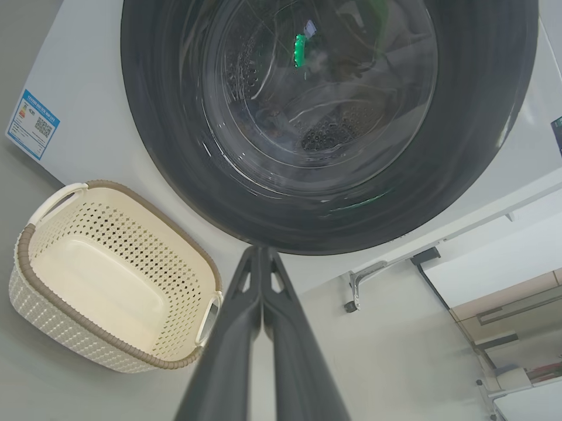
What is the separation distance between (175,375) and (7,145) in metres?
0.475

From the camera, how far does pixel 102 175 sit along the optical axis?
42.3 cm

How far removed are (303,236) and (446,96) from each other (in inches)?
9.34

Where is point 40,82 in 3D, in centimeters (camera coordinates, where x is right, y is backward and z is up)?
(-32.3, -35.8, 17.4)

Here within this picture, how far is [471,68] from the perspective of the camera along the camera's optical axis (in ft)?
1.044

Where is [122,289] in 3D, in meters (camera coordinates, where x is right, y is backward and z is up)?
(-0.264, -0.450, -0.132)

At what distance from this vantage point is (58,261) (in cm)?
38.8

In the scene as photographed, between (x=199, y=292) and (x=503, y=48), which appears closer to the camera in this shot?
(x=503, y=48)

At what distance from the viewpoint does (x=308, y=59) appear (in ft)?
1.191

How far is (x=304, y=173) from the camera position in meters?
0.416

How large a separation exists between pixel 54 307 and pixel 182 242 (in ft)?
0.681

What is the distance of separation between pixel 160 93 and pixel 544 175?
480mm

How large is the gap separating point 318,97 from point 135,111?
0.231m

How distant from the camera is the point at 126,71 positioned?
1.055 ft

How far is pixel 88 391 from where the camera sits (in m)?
0.363

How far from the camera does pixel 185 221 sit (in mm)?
455

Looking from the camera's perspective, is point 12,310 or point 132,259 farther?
point 132,259

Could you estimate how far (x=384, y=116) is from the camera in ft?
1.238

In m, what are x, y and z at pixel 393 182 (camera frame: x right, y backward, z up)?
(0.145, -0.385, 0.035)

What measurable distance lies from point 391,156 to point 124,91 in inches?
13.87
